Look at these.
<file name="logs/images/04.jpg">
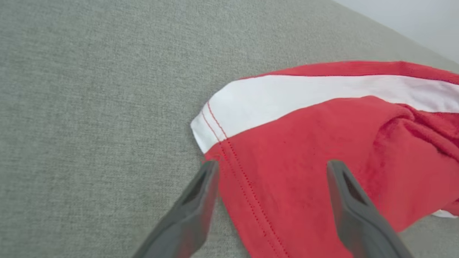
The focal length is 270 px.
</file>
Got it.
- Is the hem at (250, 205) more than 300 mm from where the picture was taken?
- nope
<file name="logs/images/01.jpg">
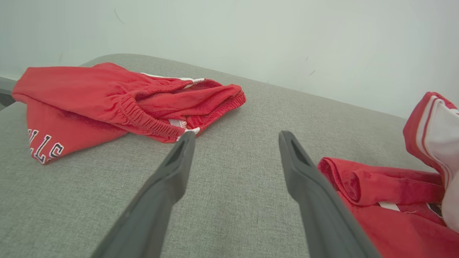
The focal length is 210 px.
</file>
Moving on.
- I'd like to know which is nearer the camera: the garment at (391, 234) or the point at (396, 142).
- the garment at (391, 234)
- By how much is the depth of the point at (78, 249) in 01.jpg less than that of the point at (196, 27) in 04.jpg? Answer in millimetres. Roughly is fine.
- 65 mm
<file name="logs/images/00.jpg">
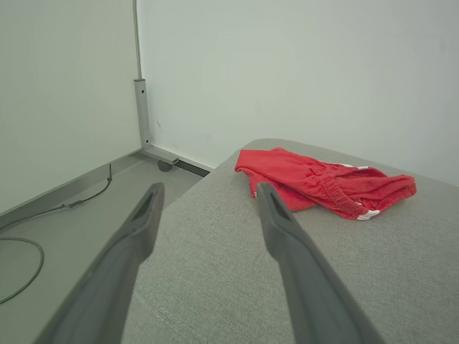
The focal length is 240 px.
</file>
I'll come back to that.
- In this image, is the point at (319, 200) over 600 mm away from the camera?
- nope
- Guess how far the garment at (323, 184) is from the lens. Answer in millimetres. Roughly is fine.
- 309 mm
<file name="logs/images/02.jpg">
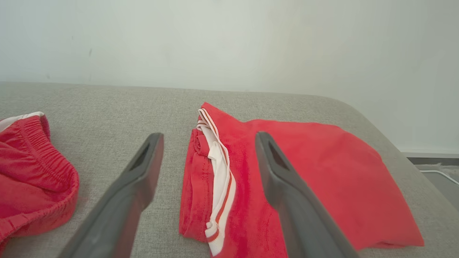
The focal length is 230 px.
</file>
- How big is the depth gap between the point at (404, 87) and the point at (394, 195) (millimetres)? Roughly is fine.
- 414 mm
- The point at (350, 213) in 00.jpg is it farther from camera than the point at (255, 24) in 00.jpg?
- nope
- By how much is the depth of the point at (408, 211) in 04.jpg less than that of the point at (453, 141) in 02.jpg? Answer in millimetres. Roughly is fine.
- 616 mm
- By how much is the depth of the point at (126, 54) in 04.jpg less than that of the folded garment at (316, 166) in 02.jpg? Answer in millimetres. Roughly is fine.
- 50 mm
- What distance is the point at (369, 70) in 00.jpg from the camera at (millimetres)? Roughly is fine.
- 590 mm
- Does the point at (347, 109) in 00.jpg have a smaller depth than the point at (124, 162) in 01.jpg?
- nope
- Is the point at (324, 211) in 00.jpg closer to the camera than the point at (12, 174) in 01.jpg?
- nope
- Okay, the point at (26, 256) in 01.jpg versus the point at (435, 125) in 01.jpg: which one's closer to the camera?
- the point at (26, 256) in 01.jpg
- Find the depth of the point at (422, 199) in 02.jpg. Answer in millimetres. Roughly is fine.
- 279 mm
